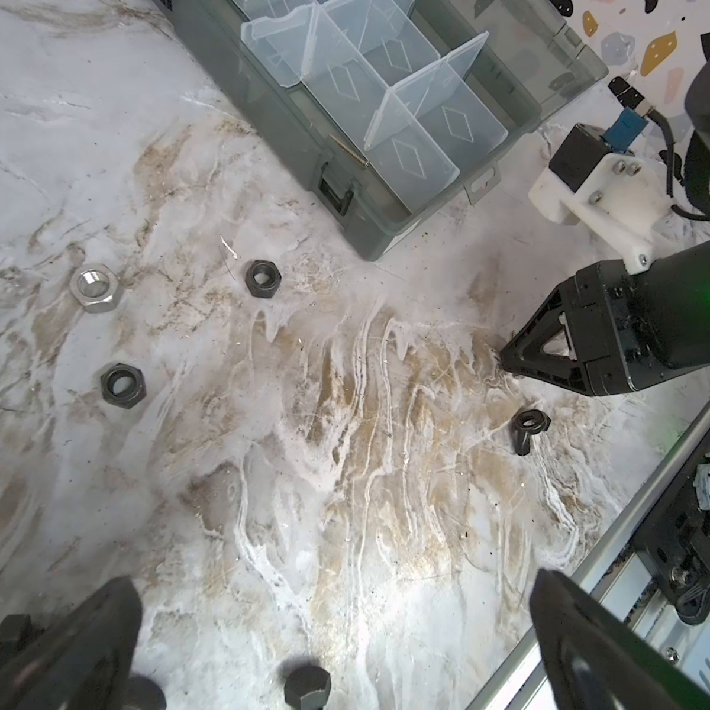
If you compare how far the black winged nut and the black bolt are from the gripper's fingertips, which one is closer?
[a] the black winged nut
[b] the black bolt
[b] the black bolt
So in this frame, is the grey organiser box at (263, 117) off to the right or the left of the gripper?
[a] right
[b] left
[b] left
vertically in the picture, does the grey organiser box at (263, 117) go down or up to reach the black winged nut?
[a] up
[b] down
[b] down
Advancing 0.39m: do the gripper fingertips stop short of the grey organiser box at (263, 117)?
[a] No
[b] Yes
[a] No
